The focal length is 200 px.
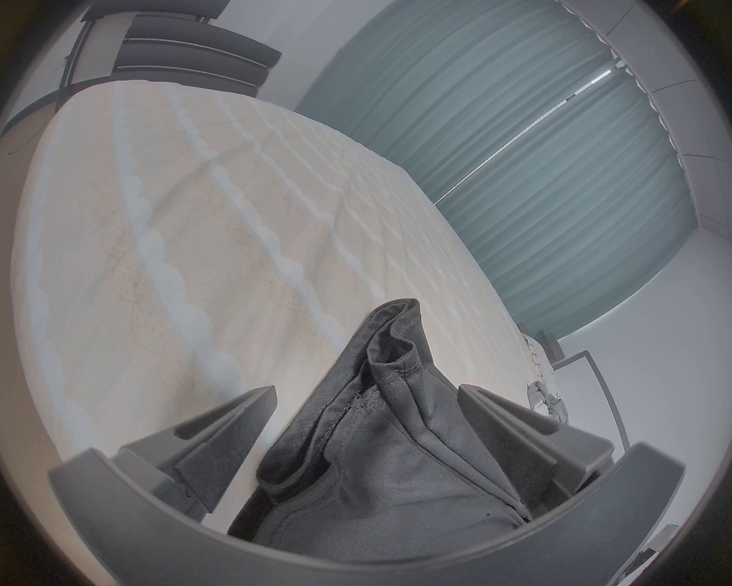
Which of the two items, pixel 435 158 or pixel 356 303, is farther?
pixel 435 158

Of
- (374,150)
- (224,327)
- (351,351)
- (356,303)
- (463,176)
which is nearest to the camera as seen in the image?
(224,327)

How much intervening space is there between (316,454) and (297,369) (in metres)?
0.049

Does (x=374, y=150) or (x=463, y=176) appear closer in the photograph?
(x=463, y=176)

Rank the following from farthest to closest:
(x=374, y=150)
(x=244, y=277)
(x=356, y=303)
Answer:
(x=374, y=150) → (x=356, y=303) → (x=244, y=277)

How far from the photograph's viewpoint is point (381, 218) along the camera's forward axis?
0.319 m

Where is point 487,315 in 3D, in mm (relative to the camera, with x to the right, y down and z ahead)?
(377, 68, 552)

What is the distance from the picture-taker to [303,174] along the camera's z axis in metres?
0.233

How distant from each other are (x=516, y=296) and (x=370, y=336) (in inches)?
72.00

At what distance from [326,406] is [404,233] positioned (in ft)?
1.088

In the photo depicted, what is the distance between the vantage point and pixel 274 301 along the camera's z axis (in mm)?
121

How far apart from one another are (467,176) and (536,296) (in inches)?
45.33

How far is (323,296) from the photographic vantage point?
15.4 cm

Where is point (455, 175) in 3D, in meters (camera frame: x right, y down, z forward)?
(0.666, -0.883, 1.263)

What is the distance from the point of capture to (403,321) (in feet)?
0.485

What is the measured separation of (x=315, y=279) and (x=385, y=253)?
0.132 meters

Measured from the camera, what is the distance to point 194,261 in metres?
0.093

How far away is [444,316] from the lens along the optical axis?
29.9cm

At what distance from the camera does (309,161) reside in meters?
0.267

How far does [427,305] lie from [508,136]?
1629mm

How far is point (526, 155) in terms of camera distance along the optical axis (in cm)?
97.9

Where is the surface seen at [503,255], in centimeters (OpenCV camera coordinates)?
(109.1, -30.1, 136.3)
